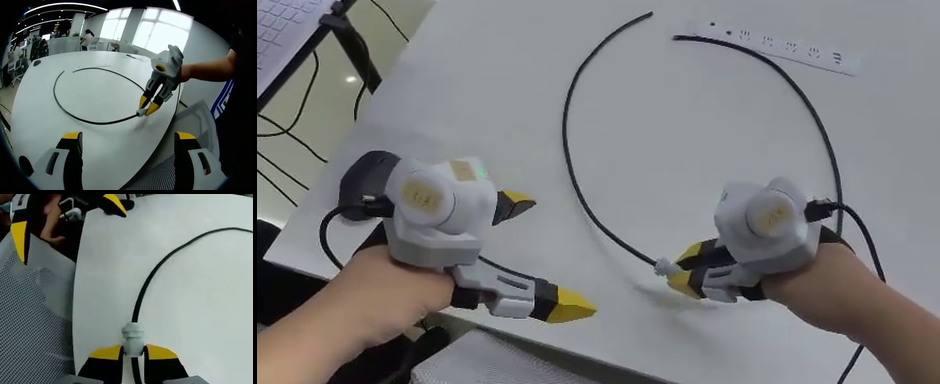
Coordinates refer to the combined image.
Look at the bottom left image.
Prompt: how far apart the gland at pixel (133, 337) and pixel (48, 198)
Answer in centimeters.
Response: 22.7 cm

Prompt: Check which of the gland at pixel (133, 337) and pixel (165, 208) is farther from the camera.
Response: Pixel (165, 208)

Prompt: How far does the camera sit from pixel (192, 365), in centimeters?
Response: 14.1 cm

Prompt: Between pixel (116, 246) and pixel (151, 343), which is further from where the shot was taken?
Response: Pixel (116, 246)

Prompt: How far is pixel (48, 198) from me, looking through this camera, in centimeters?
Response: 14.7 cm

